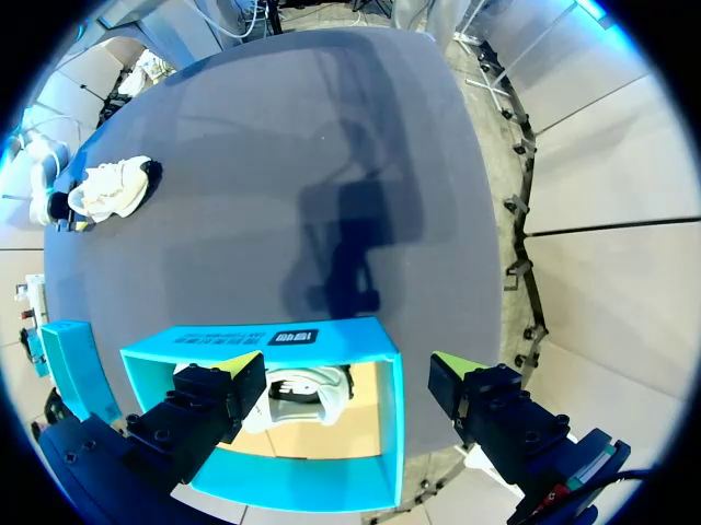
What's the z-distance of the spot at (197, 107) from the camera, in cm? About 31.7 centimetres.
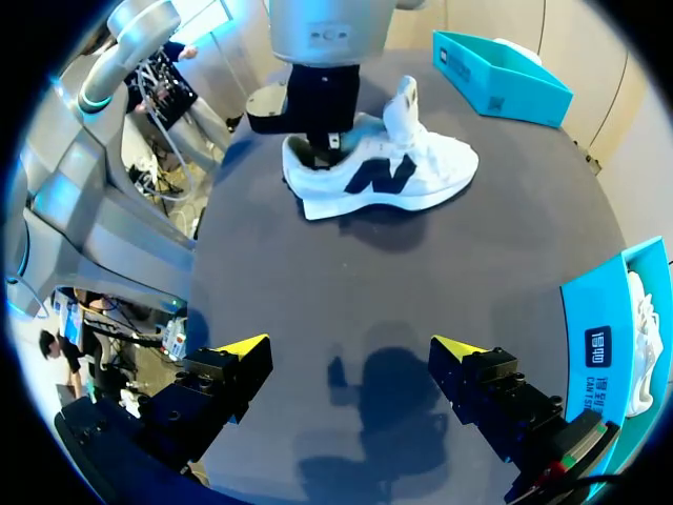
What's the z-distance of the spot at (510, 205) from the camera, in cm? About 28.7 centimetres.
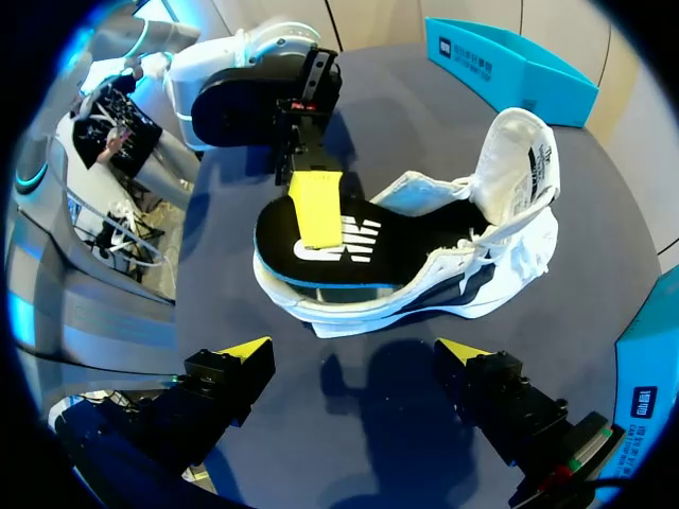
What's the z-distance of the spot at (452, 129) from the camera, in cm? About 28.7 centimetres.
